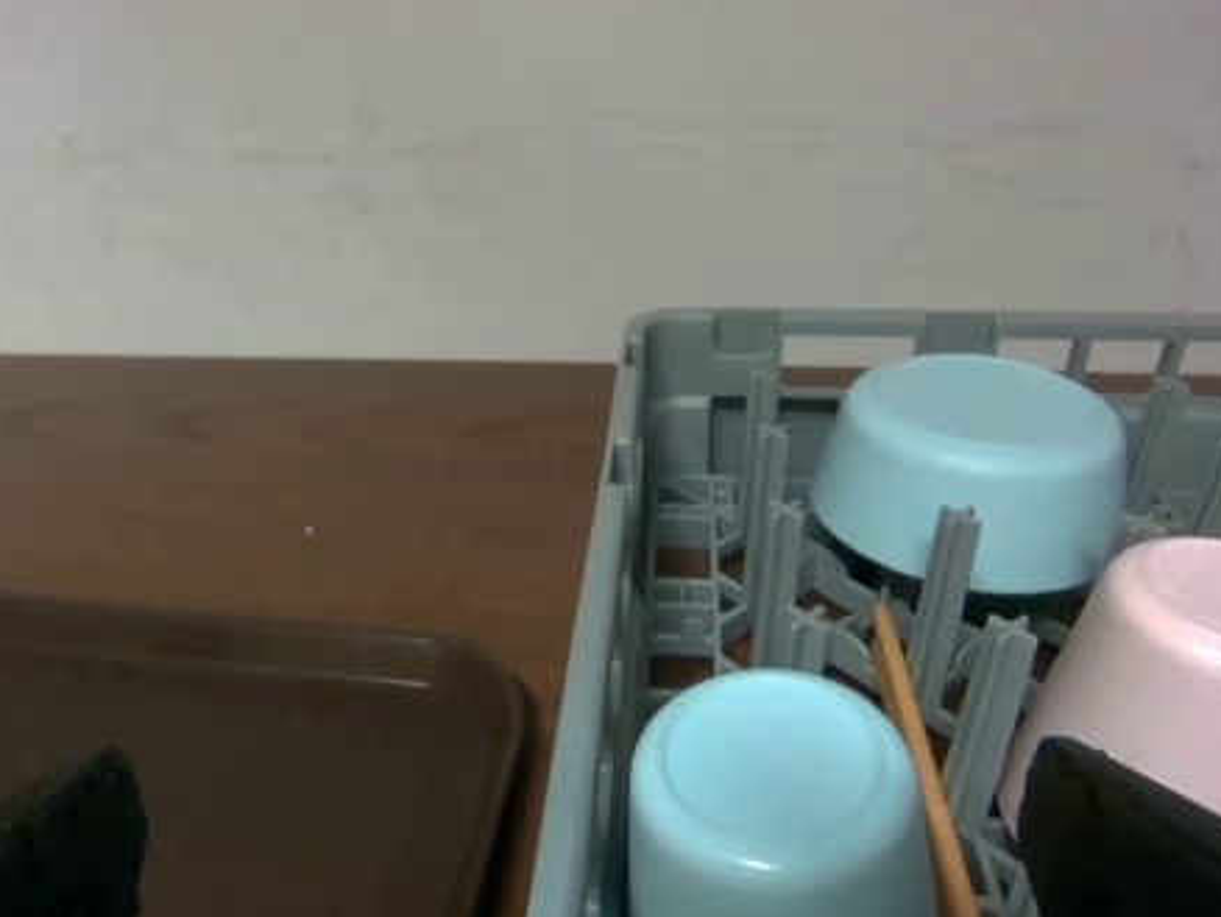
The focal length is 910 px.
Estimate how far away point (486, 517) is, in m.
0.453
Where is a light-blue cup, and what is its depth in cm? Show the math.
Pixel: (781, 873)
Opposite edges: (631, 833), (924, 833)
Apparent size = 924 - 631 = 293 px
Real size ~ 5.5 cm
Distance from the camera = focal length * real size / apparent size = 910 * 5.5 / 293 = 17.1 cm
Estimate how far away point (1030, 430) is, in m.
0.311
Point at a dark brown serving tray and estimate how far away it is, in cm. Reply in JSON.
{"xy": [319, 740], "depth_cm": 32.4}
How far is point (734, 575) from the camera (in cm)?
39.8
